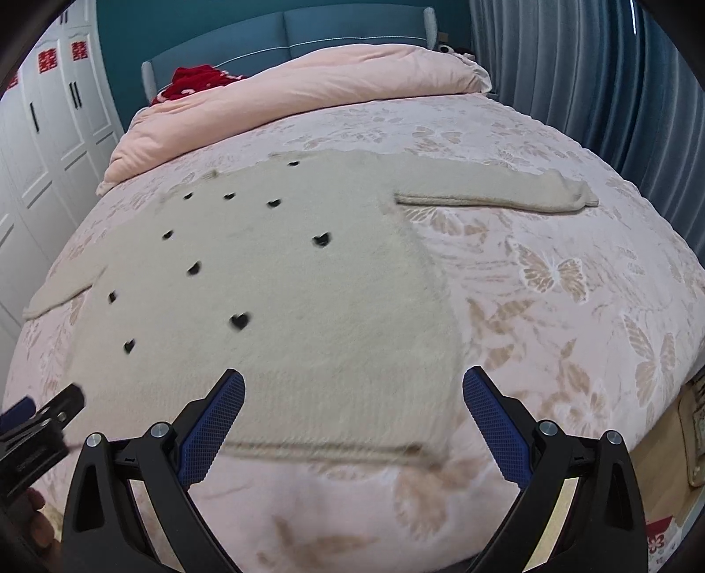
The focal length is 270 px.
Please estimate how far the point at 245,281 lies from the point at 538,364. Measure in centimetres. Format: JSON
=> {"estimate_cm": 29.2}
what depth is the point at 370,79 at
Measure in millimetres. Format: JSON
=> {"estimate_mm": 822}
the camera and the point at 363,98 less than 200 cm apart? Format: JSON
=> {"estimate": true}
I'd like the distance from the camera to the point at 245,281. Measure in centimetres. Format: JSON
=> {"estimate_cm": 27.2}
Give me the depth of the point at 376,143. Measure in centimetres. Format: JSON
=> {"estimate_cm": 52.8}
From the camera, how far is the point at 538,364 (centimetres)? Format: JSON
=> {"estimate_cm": 18.9}
